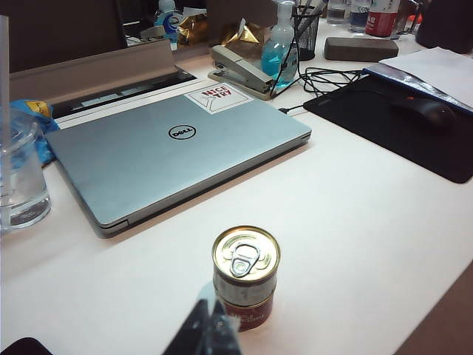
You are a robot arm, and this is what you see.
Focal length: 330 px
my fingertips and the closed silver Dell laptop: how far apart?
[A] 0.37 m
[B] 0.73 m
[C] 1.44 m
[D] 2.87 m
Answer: [A]
